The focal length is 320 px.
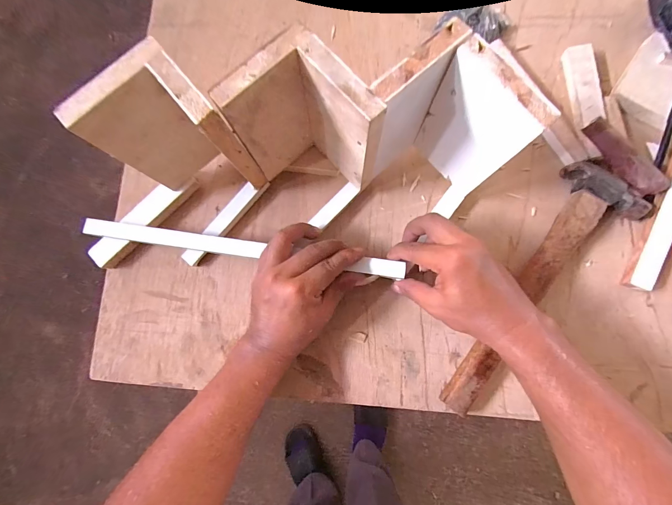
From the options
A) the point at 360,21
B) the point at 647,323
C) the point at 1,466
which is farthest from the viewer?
the point at 1,466

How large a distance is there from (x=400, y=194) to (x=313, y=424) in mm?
926

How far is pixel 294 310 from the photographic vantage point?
0.972 feet

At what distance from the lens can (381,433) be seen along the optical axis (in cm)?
97.2

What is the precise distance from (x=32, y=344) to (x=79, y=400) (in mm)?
230

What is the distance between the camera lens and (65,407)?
1043 mm

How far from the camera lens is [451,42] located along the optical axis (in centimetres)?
23.0

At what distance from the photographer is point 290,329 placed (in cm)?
30.3

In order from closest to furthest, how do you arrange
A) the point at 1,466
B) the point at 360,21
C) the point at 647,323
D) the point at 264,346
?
the point at 264,346 → the point at 647,323 → the point at 360,21 → the point at 1,466

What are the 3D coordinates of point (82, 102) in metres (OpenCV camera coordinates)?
(-0.186, -0.110, 0.233)

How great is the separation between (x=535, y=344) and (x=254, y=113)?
297 mm

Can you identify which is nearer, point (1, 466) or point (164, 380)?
point (164, 380)

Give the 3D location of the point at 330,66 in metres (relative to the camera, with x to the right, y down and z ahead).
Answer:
(-0.004, -0.134, 0.229)

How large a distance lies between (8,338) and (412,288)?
1.217 m

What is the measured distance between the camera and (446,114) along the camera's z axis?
0.289 metres

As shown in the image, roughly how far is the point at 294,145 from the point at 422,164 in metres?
0.154

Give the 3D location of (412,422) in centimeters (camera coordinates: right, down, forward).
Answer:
(24.0, 53.5, 99.6)

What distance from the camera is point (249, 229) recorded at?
384mm

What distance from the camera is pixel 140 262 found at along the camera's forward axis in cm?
38.5

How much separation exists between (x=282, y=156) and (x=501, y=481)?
115.6 centimetres

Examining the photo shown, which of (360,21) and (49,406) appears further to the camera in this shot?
(49,406)

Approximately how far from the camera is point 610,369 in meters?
0.336

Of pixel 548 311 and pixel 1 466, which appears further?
pixel 1 466
